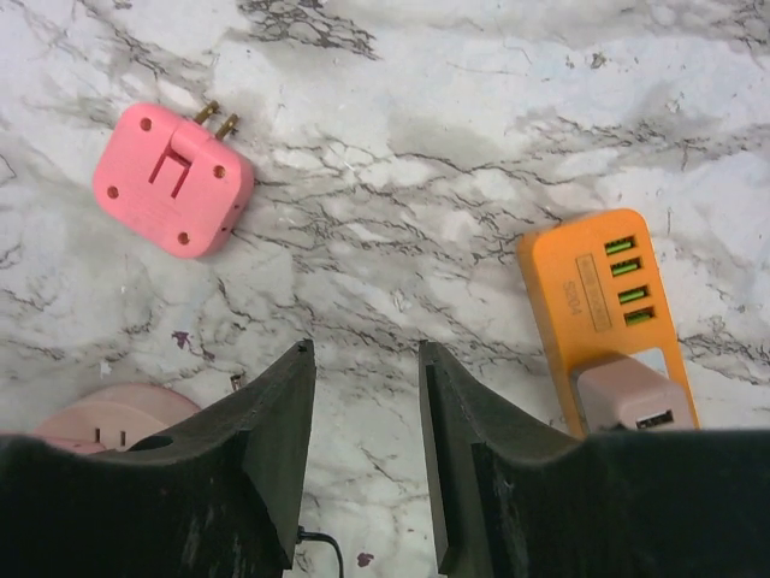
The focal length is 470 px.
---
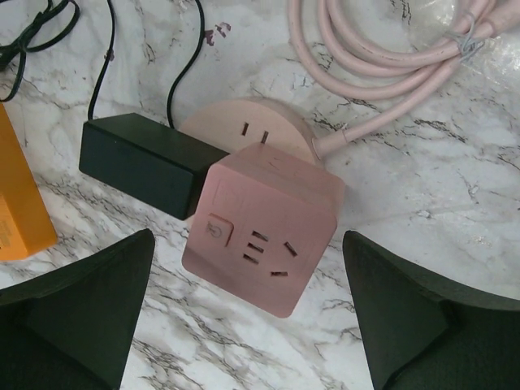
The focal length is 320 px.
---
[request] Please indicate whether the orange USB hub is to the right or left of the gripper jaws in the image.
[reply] left
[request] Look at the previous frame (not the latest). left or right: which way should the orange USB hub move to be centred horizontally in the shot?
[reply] left
